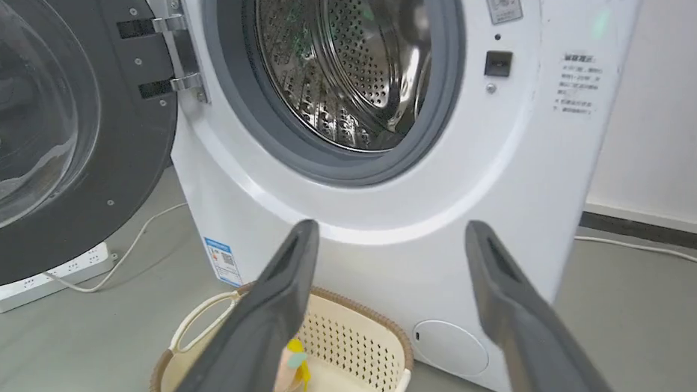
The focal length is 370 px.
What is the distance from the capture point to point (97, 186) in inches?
19.93

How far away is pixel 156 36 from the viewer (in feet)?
1.598

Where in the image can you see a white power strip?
(44, 283)

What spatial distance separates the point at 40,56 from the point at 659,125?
3.294ft

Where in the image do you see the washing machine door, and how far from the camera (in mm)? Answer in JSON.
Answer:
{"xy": [129, 132], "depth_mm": 503}

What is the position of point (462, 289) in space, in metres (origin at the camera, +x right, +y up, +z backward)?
(0.143, -0.117, -0.447)

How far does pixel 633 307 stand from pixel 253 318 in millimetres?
822

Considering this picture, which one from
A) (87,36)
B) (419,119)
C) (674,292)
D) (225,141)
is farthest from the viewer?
(674,292)

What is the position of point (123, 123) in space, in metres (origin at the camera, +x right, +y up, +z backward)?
(-0.286, 0.092, -0.495)

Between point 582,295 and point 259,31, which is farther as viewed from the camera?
point 582,295

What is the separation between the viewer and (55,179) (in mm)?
486

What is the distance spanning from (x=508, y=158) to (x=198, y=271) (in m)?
0.756

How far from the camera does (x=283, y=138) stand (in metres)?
0.537

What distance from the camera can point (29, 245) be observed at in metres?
0.490

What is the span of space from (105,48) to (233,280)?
456 mm

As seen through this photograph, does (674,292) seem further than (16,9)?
Yes

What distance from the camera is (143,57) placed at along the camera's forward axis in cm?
48.5

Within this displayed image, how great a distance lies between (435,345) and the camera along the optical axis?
20.74 inches

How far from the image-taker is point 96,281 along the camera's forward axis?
2.885 ft
